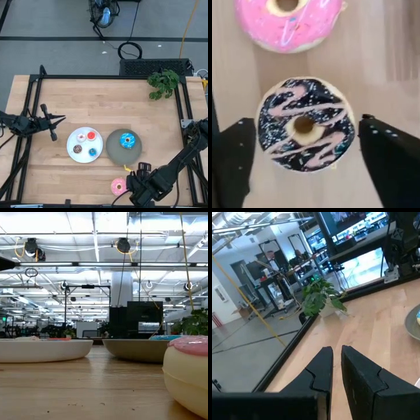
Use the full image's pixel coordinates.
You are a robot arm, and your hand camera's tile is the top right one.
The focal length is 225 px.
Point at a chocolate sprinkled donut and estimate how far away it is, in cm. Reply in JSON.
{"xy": [304, 112], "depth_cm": 17.4}
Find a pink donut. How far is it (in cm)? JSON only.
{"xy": [288, 1], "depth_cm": 17.2}
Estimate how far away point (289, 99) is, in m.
0.173
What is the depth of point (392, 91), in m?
0.198
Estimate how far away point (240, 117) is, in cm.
21.1
